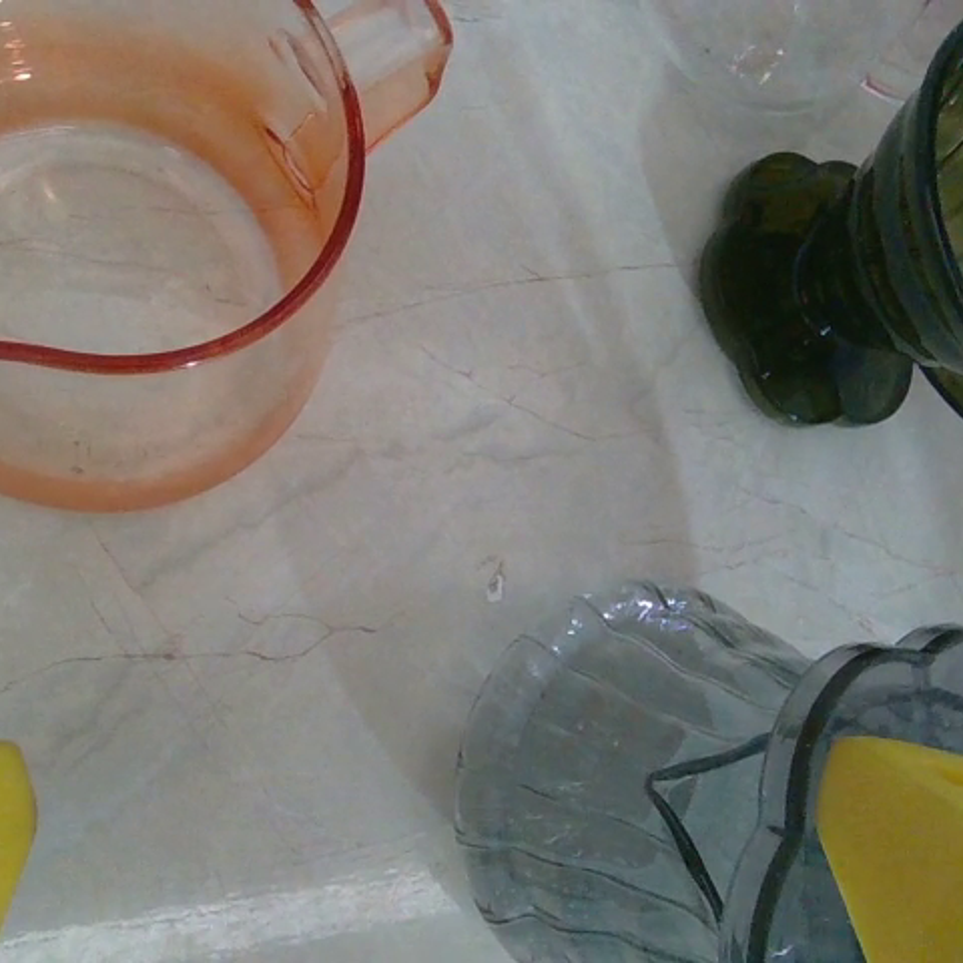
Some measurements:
A person stands opposite the camera, facing it. Is 'reach left from the dark green dripper at (845, 275)' the right advice for getting the jug at (79, 215)? -> no
If the wrist camera were remounted upside down, on which side of the dark green dripper at (845, 275) would the gripper show up in its photos, left or right? -> right
If the photo were flipped vertically, which side would the jug at (79, 215) be on, right or left? -> left
